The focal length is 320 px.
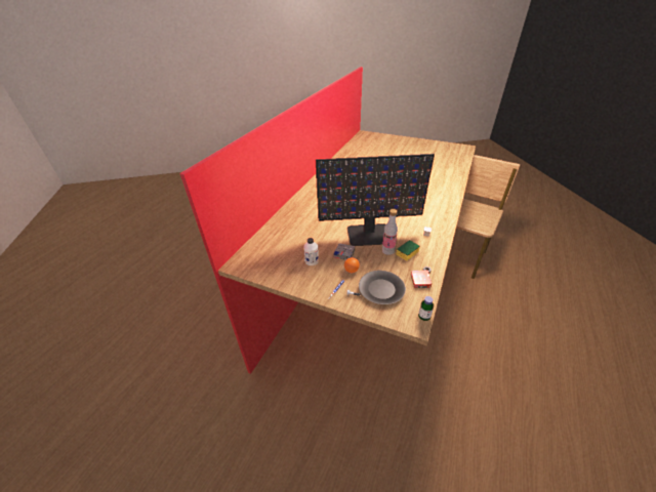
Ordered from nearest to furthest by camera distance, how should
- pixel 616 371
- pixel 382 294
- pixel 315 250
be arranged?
pixel 382 294
pixel 315 250
pixel 616 371

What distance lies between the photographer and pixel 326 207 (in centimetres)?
155.0

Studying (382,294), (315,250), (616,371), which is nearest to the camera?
(382,294)

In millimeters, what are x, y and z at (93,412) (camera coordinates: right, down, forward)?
(-1376, 978, 1902)

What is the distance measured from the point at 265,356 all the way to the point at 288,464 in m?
0.66

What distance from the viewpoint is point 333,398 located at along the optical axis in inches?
76.19

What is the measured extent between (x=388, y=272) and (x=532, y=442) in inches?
50.25

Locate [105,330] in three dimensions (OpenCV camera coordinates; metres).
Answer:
(-1.620, 0.614, 2.352)

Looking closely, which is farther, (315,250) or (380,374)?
(380,374)

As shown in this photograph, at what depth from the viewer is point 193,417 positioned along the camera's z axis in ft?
6.12

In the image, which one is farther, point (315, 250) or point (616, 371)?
point (616, 371)

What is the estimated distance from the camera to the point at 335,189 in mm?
1490

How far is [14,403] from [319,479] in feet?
6.20

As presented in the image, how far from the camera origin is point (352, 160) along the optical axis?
4.611 feet

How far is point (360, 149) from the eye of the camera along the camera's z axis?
2527mm

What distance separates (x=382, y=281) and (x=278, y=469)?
3.723 feet

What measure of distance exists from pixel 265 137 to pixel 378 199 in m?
0.63

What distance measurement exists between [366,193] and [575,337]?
1.89 meters

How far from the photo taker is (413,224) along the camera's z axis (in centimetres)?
173.9

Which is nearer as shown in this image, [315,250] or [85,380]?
[315,250]

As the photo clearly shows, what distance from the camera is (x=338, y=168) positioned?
1.43 m

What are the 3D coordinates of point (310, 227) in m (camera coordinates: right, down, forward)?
(-0.097, -0.102, 1.746)

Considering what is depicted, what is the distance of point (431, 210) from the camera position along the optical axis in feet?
6.04
